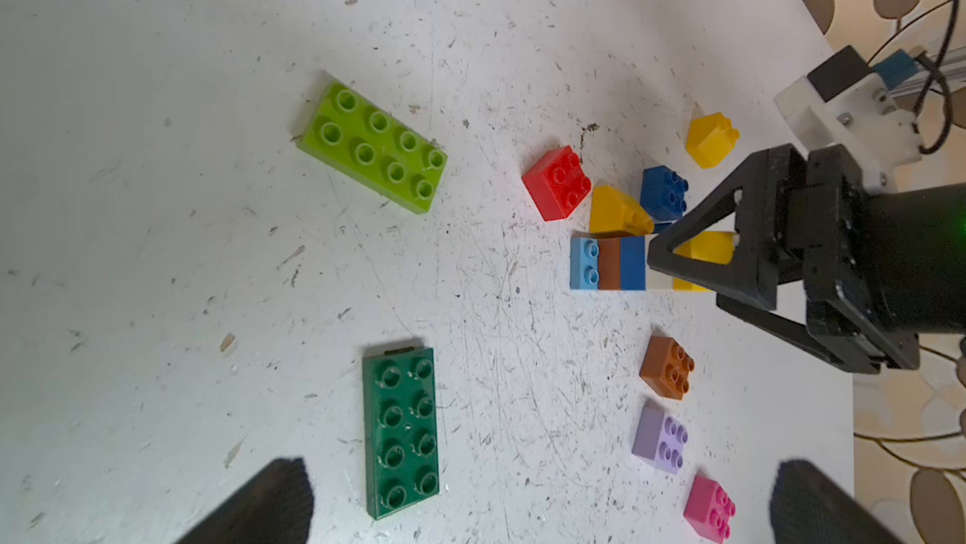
[request] In reach or out of reach: with a 20 cm straight-line reach from the fingertips, is the dark green oblong brick @ <402, 430> within reach?
[reply] Yep
[request] With the dark green oblong brick @ <402, 430> as reference, answer right or left: where is the red brick @ <556, 182> in the image?
[reply] right
[request] Up or down in the image: which way must the dark green oblong brick @ <402, 430> move to reach the red brick @ <556, 182>?
[reply] up
